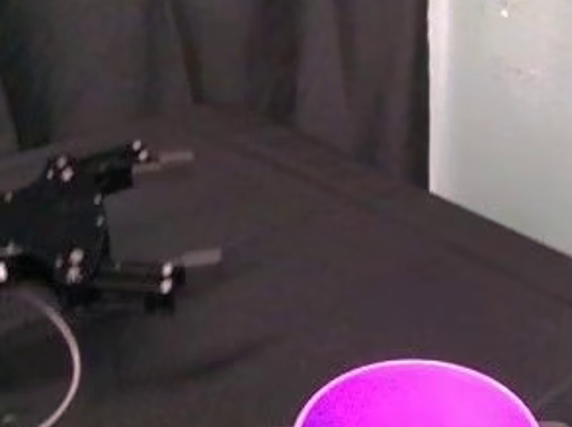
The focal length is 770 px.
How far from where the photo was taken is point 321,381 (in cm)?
44.0

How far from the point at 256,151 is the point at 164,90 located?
0.580ft

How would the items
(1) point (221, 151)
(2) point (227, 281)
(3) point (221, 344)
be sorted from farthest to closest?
1. (1) point (221, 151)
2. (2) point (227, 281)
3. (3) point (221, 344)

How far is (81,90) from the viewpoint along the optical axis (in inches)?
32.93

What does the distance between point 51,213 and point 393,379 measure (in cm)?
27.1

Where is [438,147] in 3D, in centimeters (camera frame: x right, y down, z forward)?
(21.2, -9.2, 105.1)

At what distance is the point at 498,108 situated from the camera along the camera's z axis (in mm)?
930

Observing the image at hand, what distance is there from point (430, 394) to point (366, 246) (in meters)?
0.413

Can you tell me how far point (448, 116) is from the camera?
101.1 centimetres

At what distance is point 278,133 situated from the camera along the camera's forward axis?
0.795 meters

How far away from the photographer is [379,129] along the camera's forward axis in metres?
0.980

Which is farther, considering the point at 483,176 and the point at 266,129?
the point at 483,176

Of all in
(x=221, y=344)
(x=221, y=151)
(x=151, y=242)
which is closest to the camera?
(x=221, y=344)

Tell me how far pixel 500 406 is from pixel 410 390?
1.9cm

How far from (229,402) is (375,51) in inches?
23.92

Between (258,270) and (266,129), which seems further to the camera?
(266,129)

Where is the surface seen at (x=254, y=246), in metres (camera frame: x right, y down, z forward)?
(-0.023, 0.025, 0.591)

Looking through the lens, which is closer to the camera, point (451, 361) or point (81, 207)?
point (81, 207)

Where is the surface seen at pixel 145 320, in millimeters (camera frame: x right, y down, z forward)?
(-91, 70, 516)

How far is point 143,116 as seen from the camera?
88.3cm

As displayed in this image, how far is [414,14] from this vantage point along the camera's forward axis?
917 millimetres

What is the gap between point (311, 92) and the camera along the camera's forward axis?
37.53 inches

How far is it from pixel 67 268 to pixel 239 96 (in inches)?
22.87
